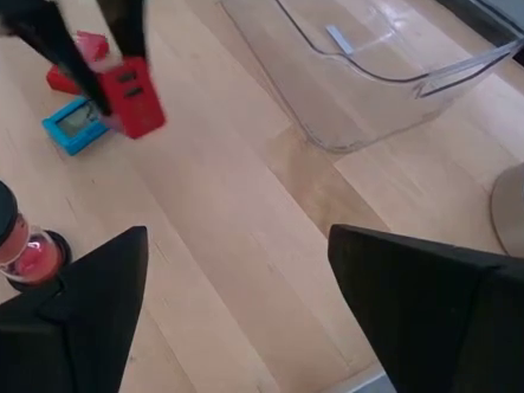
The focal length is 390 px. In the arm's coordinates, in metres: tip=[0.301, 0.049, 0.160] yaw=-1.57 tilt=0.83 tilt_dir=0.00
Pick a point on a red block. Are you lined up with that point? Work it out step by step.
Red block: at (92, 44)
Spot straight below the gripper: (220, 319)
Error right in the image ≈ -0.117 m
Error up in the image ≈ 0.236 m
Image right, in the arm's axes = (cos(yaw), sin(yaw)) = (cos(-1.57), sin(-1.57)) = (0.001, -1.000)
Image up, in the arm's axes = (-sin(yaw), cos(yaw)) = (1.000, 0.001)
Move = error right × image right + error up × image up = -0.117 × (0.001, -1.000) + 0.236 × (1.000, 0.001) = (0.236, 0.117) m
Target = tip + move = (0.301, 0.049) + (0.236, 0.117) = (0.537, 0.166) m
Length of the move = √(0.236² + 0.117²) = 0.263 m
Lined up (within 0.02 m)? 0.263 ≥ 0.02, so no
